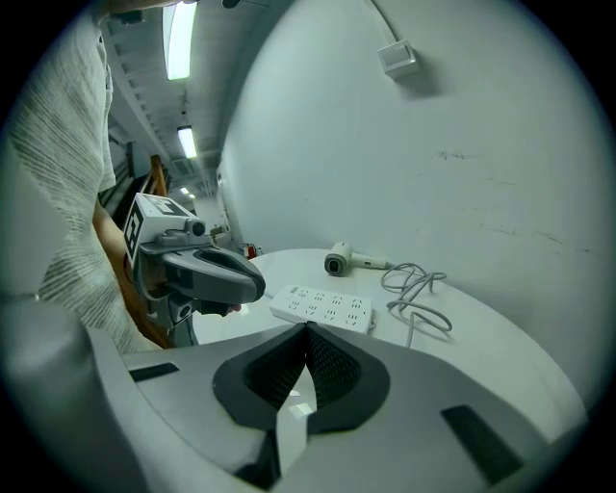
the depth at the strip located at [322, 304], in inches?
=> 11.5 inches or so.
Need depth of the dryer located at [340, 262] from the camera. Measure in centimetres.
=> The camera is 40.6 centimetres from the dryer located at [340, 262].
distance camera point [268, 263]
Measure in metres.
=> Approximately 0.597 metres.
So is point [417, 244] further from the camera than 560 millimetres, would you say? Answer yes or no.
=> no
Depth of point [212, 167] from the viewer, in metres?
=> 2.839 metres, roughly.
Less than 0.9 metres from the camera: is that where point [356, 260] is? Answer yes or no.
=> yes
